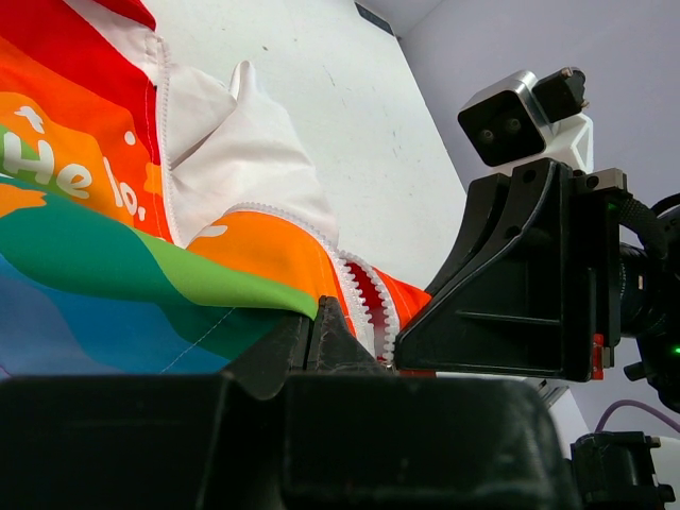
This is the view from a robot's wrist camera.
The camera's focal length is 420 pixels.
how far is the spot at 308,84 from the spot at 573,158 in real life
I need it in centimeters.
38.8
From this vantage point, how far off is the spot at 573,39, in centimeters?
67.4
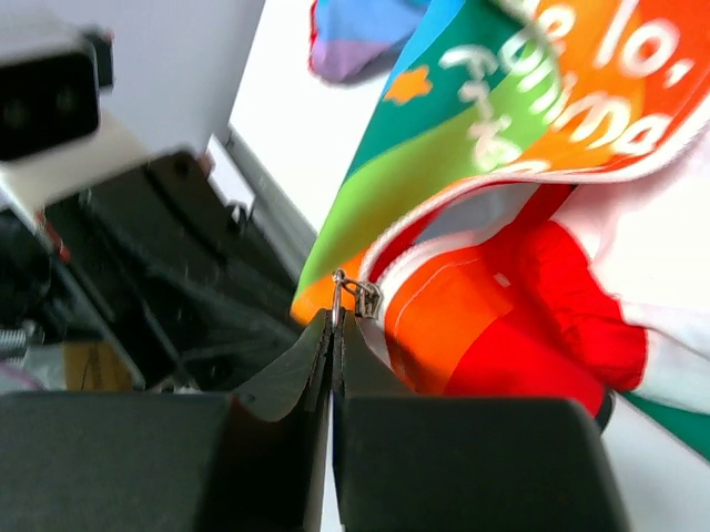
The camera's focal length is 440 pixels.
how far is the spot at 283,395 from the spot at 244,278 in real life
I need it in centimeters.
9.4
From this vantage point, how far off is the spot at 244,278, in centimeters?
16.5
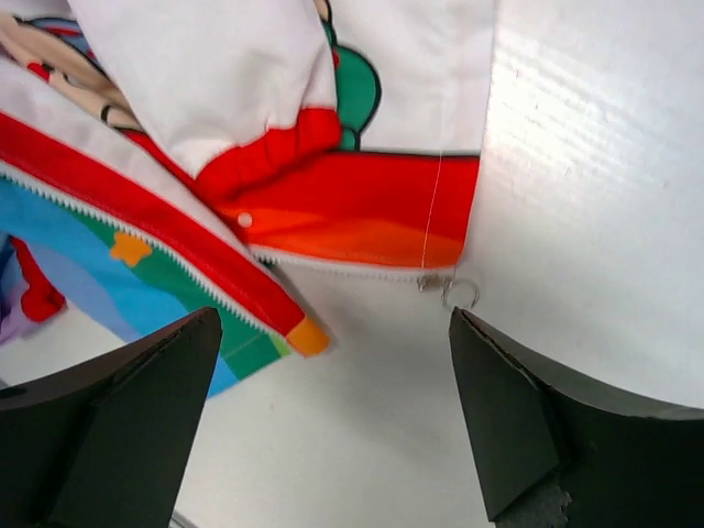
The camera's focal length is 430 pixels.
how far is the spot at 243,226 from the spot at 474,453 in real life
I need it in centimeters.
17.7
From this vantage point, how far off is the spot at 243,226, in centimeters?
24.8
